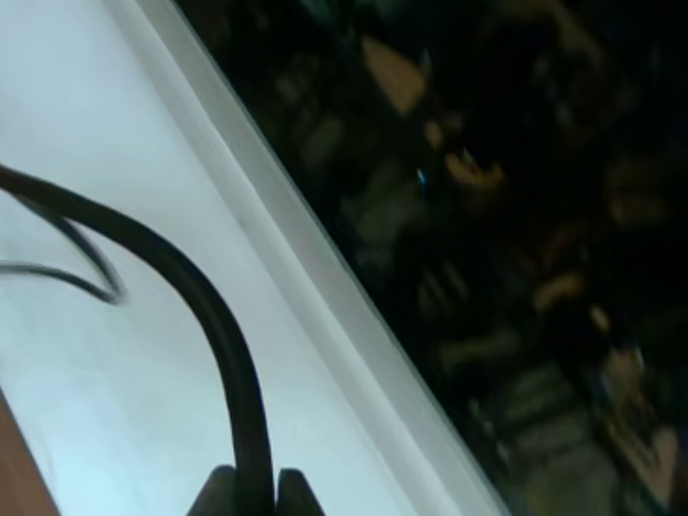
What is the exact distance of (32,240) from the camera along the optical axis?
21.53 inches

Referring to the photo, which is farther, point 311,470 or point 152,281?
point 152,281

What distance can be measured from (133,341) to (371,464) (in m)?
0.226

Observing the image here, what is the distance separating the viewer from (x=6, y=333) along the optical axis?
0.581m

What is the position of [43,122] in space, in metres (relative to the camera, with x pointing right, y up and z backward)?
(-0.272, 0.124, -0.524)

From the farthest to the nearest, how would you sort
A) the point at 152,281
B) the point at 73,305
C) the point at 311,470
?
1. the point at 73,305
2. the point at 152,281
3. the point at 311,470

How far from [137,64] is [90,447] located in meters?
0.347

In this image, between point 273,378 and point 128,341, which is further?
point 128,341

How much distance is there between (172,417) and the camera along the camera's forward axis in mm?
485

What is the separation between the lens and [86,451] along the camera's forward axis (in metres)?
0.540

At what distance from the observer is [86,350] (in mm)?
526

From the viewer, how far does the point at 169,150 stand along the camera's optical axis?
461 millimetres

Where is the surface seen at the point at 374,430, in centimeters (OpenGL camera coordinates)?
(2.0, -11.6, -41.0)

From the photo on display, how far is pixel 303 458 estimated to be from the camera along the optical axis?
43.2cm

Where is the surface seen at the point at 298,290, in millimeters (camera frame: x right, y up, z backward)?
(-34, -23, -431)

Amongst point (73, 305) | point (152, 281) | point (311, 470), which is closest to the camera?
point (311, 470)

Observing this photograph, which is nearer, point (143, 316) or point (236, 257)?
point (236, 257)

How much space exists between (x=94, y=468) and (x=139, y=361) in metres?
0.132

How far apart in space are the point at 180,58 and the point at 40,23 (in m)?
0.155

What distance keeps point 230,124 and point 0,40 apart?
0.269 m

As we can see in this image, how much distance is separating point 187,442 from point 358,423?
0.157 meters

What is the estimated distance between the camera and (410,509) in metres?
0.401

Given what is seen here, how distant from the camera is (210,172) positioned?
0.447 m
